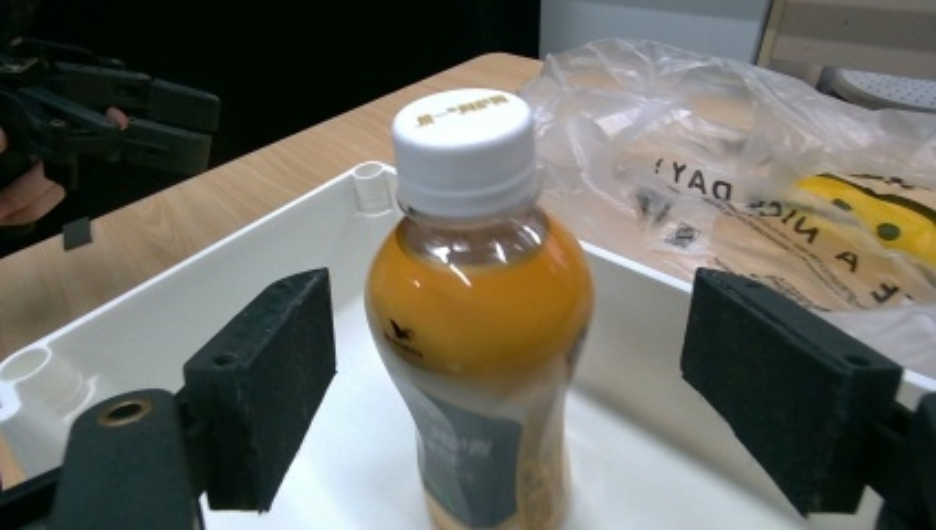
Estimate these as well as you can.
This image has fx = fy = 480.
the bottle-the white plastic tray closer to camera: The bottle.
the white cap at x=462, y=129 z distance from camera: 0.095m.
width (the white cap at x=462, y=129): 0.029m.
